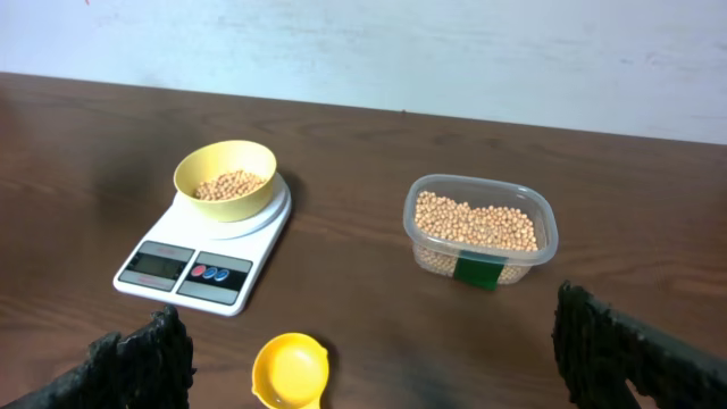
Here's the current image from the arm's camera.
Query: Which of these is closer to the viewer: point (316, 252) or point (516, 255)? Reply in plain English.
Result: Should be point (516, 255).
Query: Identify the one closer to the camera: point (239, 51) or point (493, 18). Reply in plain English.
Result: It looks like point (493, 18) is nearer.
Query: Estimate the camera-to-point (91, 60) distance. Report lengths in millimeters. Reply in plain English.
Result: Somewhere near 781 mm.
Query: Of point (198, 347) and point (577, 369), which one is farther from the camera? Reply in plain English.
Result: My answer is point (198, 347).
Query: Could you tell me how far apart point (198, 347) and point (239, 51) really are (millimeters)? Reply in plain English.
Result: About 556 mm.
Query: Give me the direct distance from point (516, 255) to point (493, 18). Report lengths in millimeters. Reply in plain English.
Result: approx 419 mm
